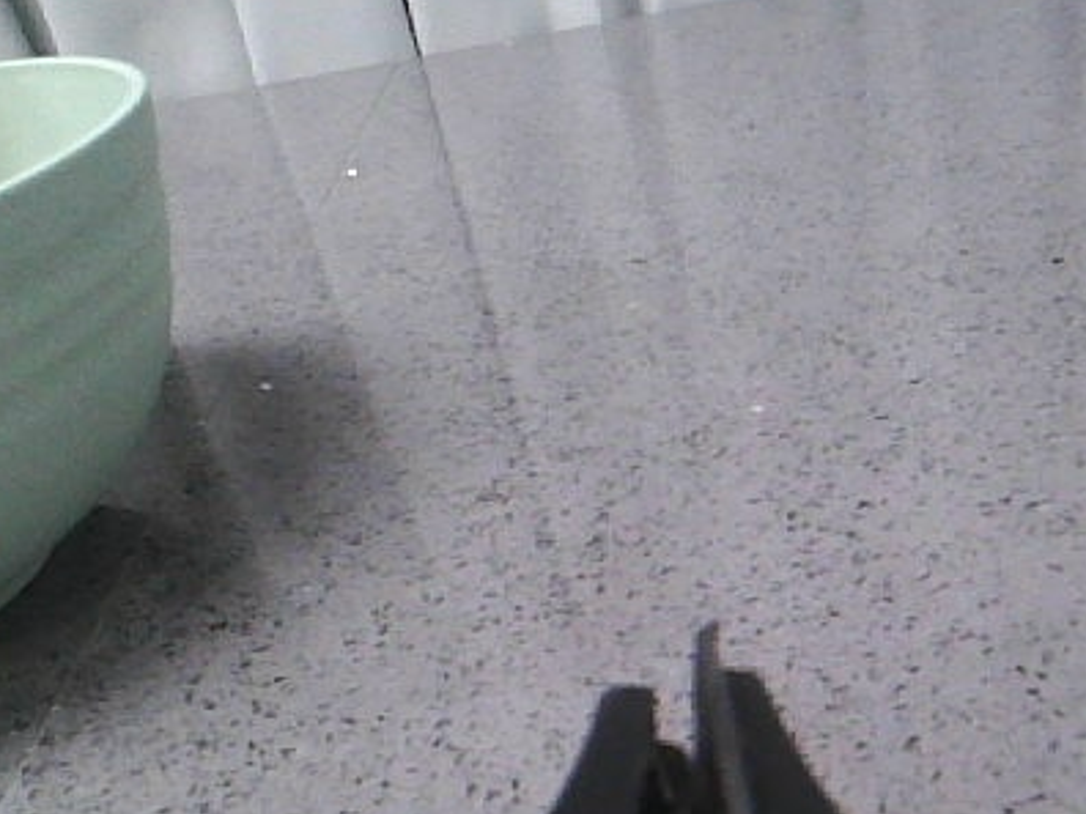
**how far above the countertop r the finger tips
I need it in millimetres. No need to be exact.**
74 mm

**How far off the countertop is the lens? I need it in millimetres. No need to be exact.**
157 mm

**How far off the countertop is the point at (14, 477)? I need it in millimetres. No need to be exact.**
46 mm

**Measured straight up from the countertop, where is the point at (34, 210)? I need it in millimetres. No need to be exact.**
93 mm

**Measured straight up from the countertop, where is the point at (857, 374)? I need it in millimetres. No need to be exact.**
0 mm

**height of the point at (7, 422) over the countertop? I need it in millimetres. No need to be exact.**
58 mm

